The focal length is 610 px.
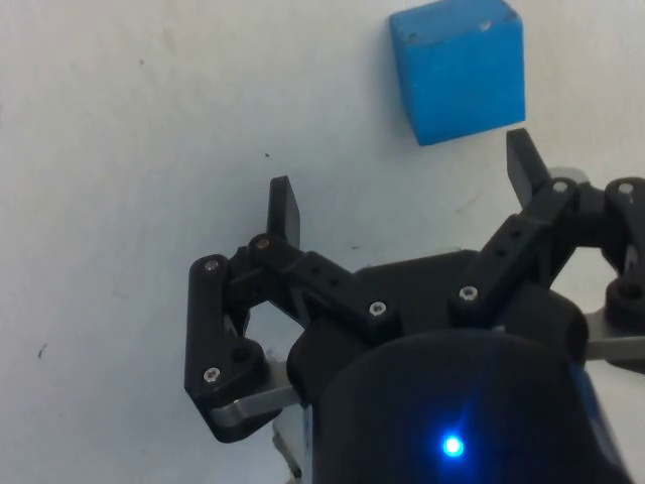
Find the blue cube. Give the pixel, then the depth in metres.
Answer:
(459, 69), 0.268 metres

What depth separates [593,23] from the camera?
1.018ft

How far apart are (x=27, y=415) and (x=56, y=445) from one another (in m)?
0.04

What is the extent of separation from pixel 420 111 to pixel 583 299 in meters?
0.22

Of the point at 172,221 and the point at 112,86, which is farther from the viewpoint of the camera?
the point at 172,221

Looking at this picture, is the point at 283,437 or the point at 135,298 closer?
the point at 135,298

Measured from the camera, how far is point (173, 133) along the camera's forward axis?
330 mm

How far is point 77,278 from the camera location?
38.5 centimetres

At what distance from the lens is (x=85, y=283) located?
38.8cm

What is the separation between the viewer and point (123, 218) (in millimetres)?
360

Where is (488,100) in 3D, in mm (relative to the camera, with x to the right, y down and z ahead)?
(74, -69, 278)

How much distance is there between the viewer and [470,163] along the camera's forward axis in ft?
1.16

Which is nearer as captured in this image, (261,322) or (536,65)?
(536,65)

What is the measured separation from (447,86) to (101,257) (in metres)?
0.23

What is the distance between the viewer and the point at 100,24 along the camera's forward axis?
29.4cm

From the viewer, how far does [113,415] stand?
0.47 metres

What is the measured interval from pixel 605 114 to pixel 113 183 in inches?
10.87

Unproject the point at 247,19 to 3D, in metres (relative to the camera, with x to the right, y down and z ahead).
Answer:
(-0.037, -0.112, 0.297)
